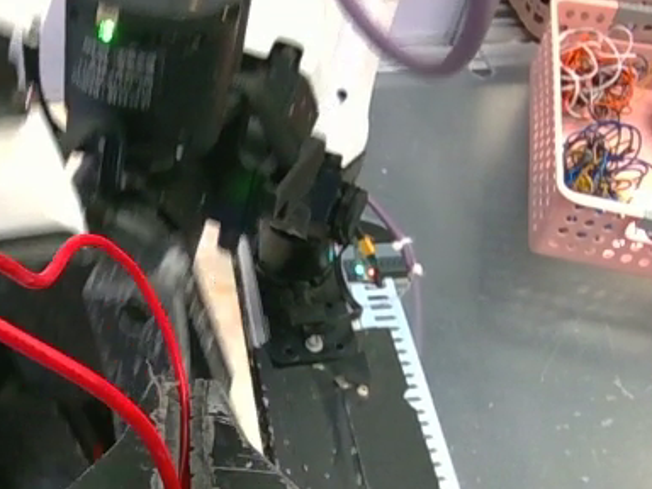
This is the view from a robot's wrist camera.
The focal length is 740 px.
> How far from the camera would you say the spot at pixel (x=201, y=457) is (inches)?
3.8 in
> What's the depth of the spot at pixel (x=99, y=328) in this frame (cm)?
17.5 cm
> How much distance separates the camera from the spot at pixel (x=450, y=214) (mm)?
715 mm
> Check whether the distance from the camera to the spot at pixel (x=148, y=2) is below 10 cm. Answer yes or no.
no
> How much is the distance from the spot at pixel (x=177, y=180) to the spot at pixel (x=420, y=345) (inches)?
15.4 in
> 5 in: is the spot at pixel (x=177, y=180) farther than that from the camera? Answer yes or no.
yes
